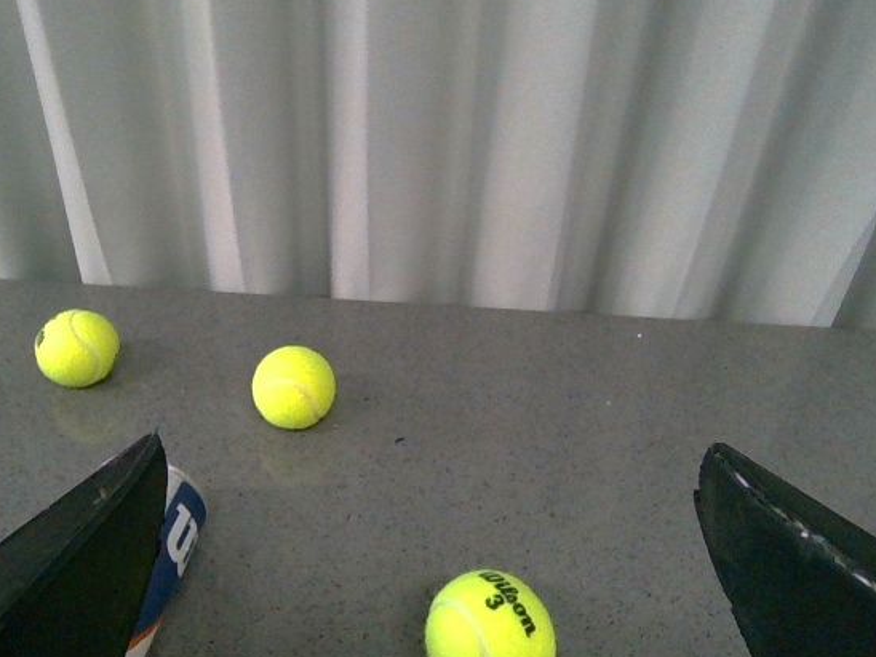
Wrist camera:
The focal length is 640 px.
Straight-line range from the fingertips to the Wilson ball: 24.6 cm.
